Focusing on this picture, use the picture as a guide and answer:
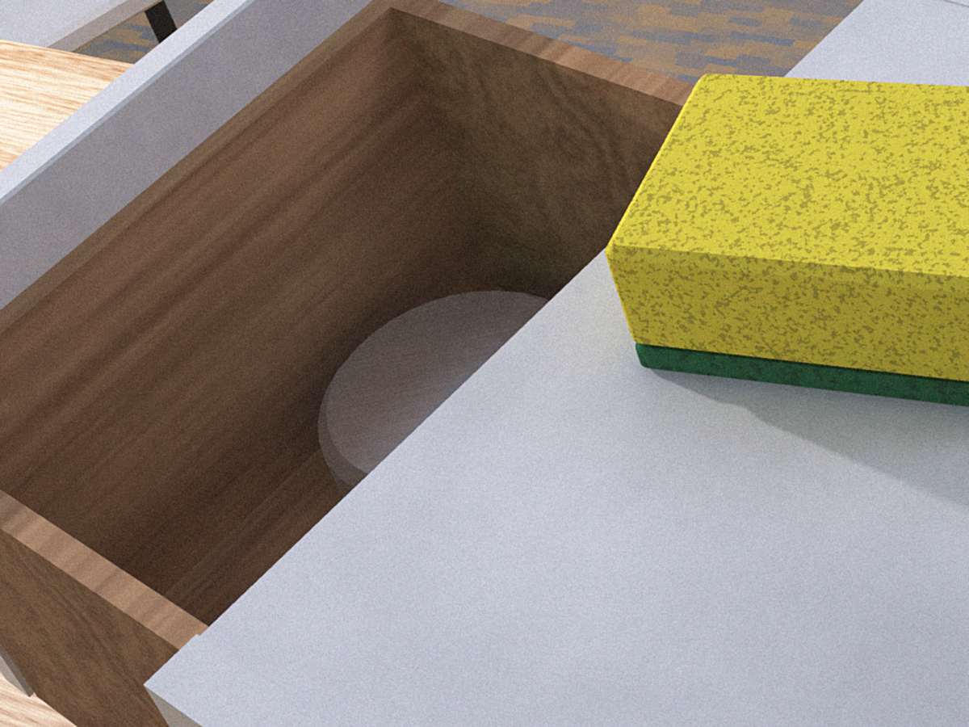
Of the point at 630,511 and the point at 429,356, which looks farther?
the point at 429,356

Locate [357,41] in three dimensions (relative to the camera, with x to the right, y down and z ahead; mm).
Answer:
(-37, -93, 634)

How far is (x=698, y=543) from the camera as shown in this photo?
1.318 feet

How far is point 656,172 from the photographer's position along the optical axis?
42.9 centimetres

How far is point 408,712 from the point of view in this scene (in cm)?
39.2

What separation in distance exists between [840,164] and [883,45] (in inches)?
3.37

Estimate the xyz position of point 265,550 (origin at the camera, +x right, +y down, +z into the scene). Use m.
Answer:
(-0.065, 0.056, 0.655)

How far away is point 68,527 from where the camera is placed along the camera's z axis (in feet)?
2.026

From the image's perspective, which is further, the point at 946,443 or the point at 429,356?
the point at 429,356

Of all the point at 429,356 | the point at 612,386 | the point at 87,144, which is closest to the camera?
the point at 612,386

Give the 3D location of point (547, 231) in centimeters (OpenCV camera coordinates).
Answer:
(1.9, -4.0, 66.3)

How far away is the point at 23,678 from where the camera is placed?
0.636 m

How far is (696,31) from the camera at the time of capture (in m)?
2.661

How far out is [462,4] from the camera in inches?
112.07

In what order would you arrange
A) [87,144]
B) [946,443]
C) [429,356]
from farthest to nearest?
[429,356] → [87,144] → [946,443]

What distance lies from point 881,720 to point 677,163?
12.1 centimetres

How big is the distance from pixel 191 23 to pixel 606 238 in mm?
134

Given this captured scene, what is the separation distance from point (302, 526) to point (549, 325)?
0.221 m

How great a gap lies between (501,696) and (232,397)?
10.74 inches

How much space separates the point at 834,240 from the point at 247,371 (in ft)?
0.923

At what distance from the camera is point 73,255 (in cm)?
59.4

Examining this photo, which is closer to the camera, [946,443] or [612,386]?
[946,443]

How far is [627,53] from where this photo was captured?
266.9 centimetres
